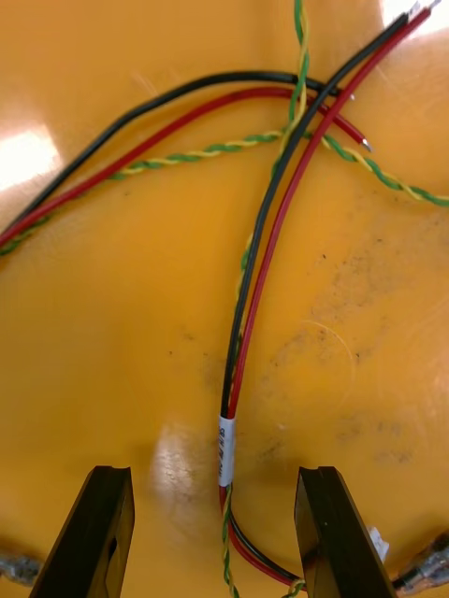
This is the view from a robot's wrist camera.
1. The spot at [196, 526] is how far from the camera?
11.6 cm.
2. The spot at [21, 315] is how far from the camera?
9.6 cm.
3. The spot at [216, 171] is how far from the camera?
8.4 cm.
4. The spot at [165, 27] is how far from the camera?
7.6 cm.
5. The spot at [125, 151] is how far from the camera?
8.3 cm.
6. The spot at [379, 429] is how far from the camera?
10.4 cm.
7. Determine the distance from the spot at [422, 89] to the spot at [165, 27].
5.6 cm.
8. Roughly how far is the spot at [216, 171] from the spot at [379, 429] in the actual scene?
8.3 cm.
